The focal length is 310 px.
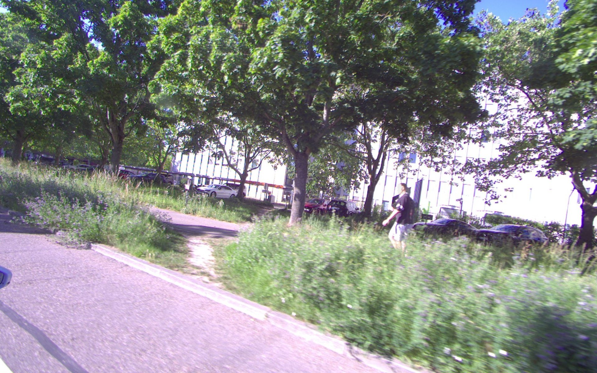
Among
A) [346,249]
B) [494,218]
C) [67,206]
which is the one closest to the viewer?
[346,249]

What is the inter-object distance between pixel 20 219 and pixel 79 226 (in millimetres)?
2381

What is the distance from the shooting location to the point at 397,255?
4.49 metres

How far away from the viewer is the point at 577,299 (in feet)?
12.2

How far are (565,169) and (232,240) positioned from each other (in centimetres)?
1057

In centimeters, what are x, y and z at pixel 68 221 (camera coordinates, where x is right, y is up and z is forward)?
(-434, -48, 574)

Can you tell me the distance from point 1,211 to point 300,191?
865cm

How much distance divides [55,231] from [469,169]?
19.8 m

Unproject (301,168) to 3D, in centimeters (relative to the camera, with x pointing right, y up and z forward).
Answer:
(5, 99, 1174)

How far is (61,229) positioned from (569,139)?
11.3 metres

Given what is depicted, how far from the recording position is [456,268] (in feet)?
14.6

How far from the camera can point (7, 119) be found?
843 inches

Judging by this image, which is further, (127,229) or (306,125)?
(306,125)

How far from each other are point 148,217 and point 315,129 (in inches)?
227

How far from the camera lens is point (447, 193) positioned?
52195 millimetres

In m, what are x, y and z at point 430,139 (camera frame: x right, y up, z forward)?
(5.68, 2.34, 13.37)

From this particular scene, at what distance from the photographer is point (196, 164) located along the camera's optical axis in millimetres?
68337

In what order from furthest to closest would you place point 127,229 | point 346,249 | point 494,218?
point 494,218
point 127,229
point 346,249

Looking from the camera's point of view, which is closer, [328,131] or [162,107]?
[162,107]

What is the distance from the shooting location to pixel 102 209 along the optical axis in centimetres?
670

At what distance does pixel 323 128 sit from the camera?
1110 centimetres

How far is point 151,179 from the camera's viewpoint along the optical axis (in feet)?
103

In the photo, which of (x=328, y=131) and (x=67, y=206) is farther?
(x=328, y=131)
